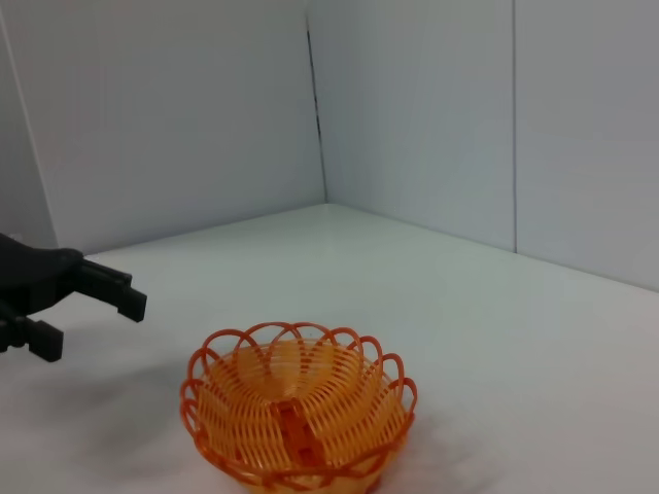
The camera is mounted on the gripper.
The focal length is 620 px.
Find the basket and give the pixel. 298,412
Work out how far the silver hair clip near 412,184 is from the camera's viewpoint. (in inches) I can't find the silver hair clip in this picture.
